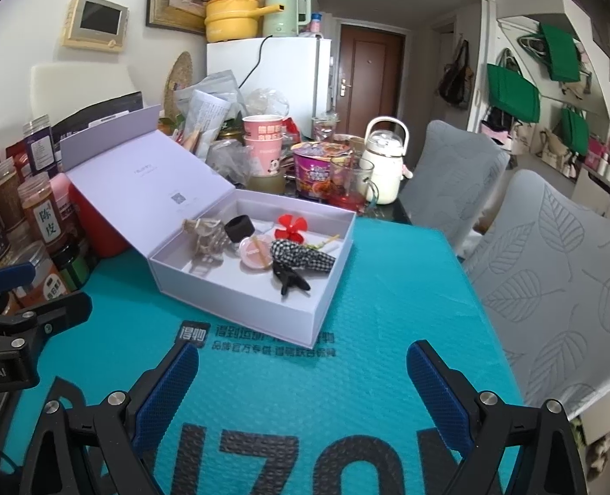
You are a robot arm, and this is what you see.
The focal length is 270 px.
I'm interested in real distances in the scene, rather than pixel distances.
From point (252, 110), how far is point (166, 151)?
approximately 15.5 in
Quick one: point (496, 236) or point (252, 110), which is farther out from the camera?
point (252, 110)
Need depth of point (166, 151) from the camera.
approximately 16.5 in
